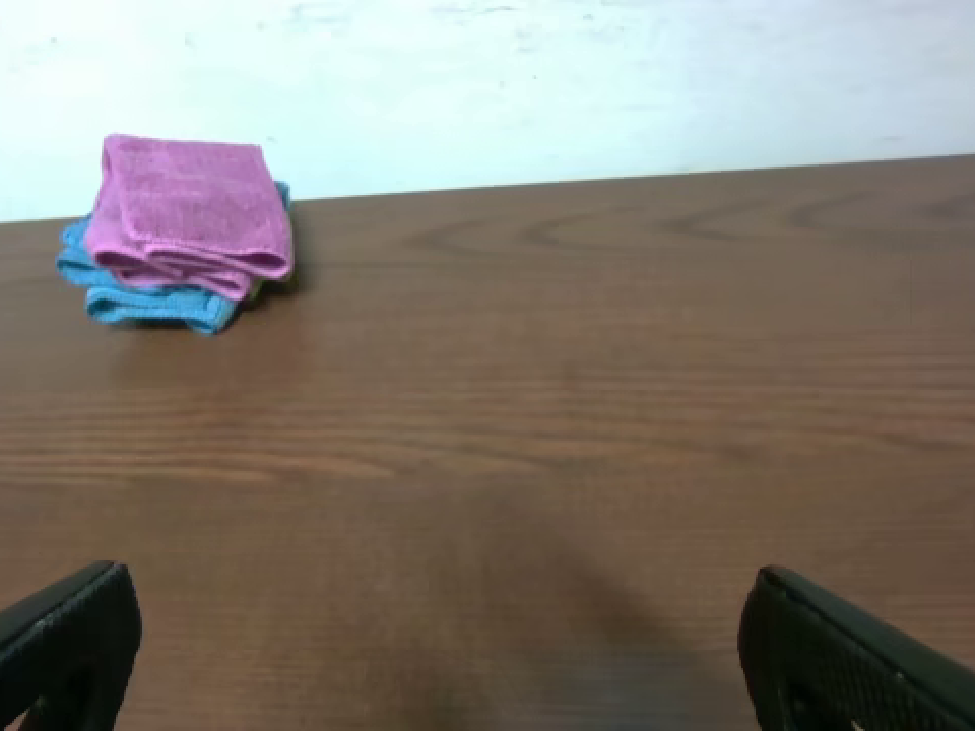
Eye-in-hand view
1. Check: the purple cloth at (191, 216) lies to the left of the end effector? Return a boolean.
True
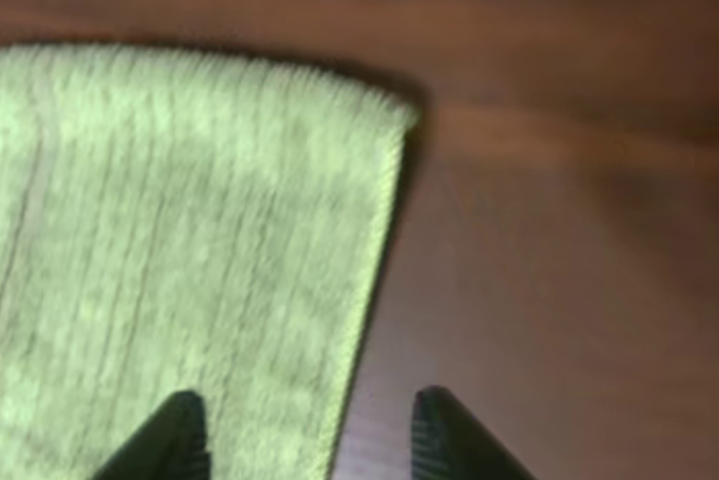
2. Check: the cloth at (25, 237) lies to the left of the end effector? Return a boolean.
True
